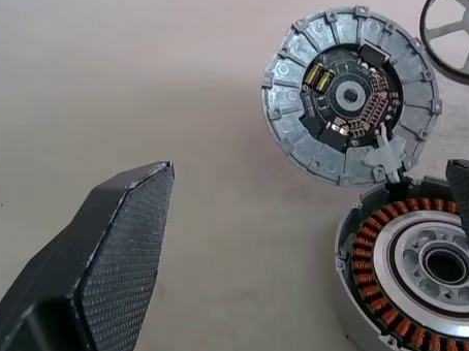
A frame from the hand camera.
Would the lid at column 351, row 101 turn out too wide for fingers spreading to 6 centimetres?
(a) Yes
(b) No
(a) Yes

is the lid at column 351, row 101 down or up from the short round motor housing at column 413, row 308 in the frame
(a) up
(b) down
(a) up

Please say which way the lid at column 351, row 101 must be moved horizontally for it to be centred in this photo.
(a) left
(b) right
(a) left

